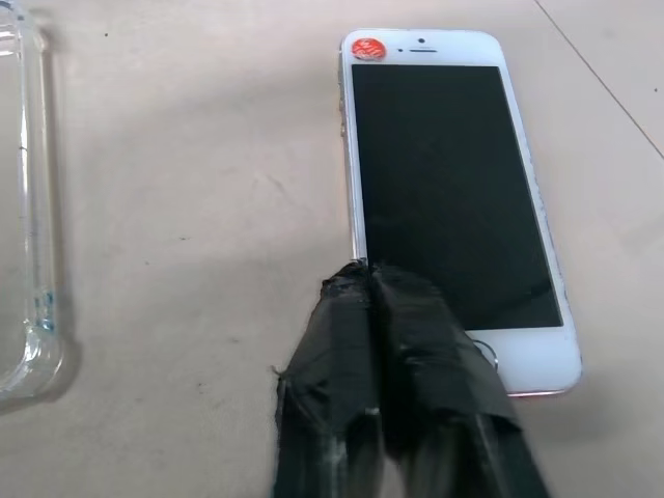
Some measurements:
- Which object has the greater depth, the spot at (516, 168) or the spot at (38, 398)?
- The spot at (516, 168).
- How far is the spot at (231, 141) from me, looking through this camera? Answer in cm.
- Approximately 12.4 cm.
- Where along the depth axis is the spot at (222, 376), counting from the camera? Answer in cm.
- Approximately 9.9 cm.
- What is the depth value of the white smartphone at pixel (451, 198)? Answer in cm.
- Approximately 11.7 cm.
- How much distance separates the camera from the spot at (350, 308)? Answer in cm.
- Approximately 7.4 cm.
- Using depth, how far is the white smartphone at pixel (451, 198) from the spot at (223, 231)? Answer in cm.
- Approximately 6.5 cm.
